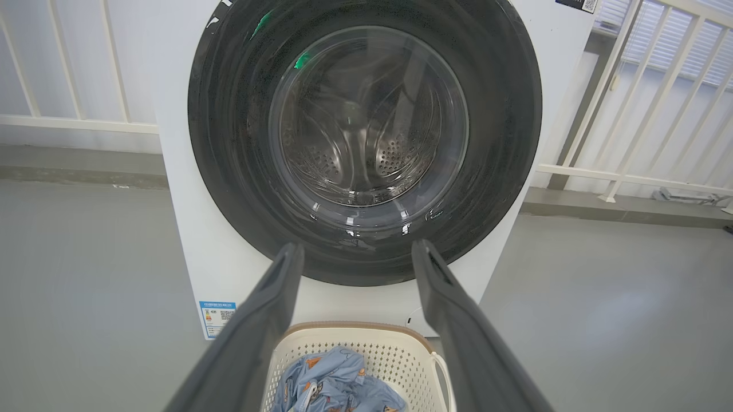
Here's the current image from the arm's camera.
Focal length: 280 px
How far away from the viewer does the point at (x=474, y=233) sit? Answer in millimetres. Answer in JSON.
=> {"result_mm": 450}
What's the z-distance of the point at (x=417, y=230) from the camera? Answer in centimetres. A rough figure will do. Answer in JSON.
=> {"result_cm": 46}
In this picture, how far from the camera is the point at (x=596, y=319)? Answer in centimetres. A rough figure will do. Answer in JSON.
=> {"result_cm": 76}
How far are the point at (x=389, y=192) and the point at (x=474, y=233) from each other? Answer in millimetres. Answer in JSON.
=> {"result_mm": 150}
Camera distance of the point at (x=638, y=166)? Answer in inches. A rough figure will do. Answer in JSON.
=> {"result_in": 49}
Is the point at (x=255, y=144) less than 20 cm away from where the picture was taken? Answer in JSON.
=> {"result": false}
